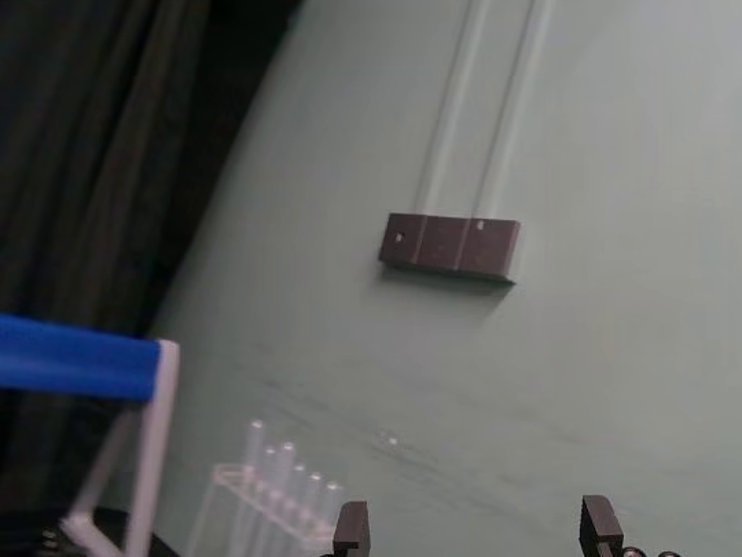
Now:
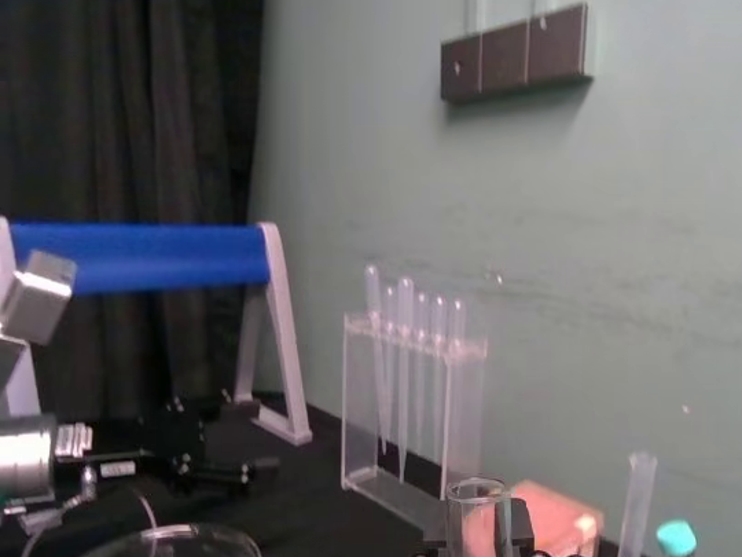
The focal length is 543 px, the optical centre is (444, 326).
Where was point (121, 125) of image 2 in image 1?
[53, 198]
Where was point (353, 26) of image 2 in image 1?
[316, 172]
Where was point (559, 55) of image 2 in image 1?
[489, 257]
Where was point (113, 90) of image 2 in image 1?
[58, 164]
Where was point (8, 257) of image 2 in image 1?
out of view
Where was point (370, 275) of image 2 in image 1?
[255, 429]
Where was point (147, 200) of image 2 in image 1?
[52, 276]
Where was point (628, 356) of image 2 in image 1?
[498, 551]
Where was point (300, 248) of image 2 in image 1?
[203, 355]
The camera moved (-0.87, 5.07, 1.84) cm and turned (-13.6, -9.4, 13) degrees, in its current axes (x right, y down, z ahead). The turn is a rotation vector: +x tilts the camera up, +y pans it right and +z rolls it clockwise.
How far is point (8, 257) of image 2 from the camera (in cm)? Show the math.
Same point in image 1: out of view, so can't triangulate
Depth by eye ≈ 48.1 cm
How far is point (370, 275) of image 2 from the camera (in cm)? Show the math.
Same point in image 1: (255, 429)
Lens distortion: small
Without the rotation = (255, 429) rotated by (13.6, 9.4, -13) degrees = (365, 326)
Parallax in y = 326 - 275 = 51 px
Pixels from centre = 326 - 326 = 0 px
Depth = (focal length × move down - pixels from centre × move ahead) / parallax = (543 × 5.07 - 0 × 1.84) / 51 = (2753.01 - 0) / 51 = 2753.01 / 51 = 54.0 cm
